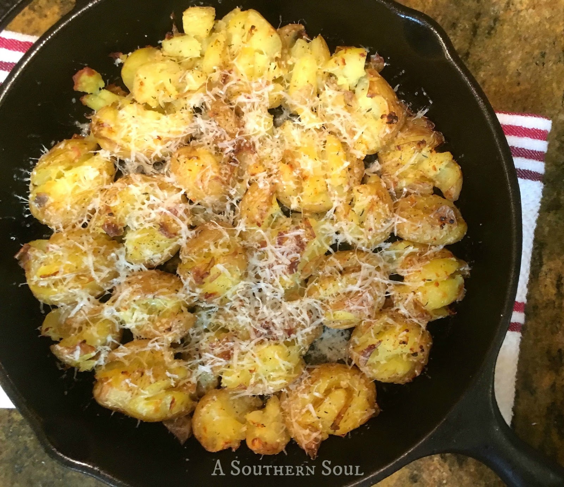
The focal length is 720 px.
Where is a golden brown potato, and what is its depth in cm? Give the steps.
Pixel: (70, 266)
Endpoints: (26, 273), (116, 258)
Span in the image = sqrt((116 - 26)^2 + (273 - 258)^2) = 91 px
Actual span: about 5.4 cm
Depth = focal length * actual span / span in the image = 720 * 5.4 / 91 = 42.7 cm
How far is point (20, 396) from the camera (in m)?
0.408
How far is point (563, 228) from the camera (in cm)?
49.0
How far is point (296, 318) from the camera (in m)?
0.420
